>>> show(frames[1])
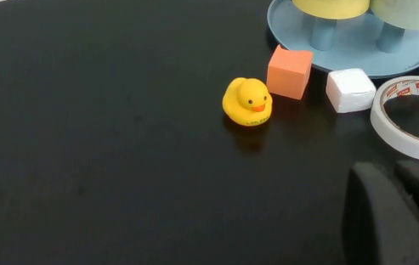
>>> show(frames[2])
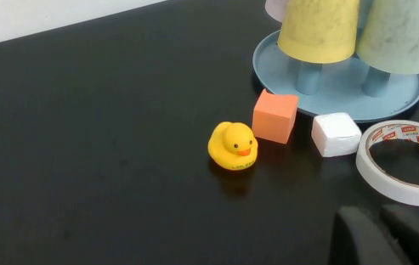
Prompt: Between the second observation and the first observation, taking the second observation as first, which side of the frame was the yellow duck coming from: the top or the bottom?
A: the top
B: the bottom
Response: B

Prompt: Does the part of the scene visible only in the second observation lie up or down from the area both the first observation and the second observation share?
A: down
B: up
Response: B

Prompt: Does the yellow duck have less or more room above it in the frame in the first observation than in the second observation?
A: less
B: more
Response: A

